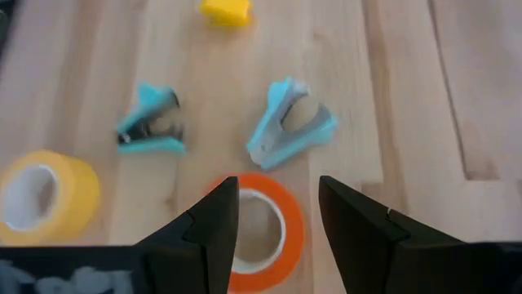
In the left-right direction, how far is the orange-red tape roll at [287, 237] from the fingers?
=> 5 millimeters right
How far into the scene is the orange-red tape roll at [287, 237], counting from the camera?
=> 148 millimeters
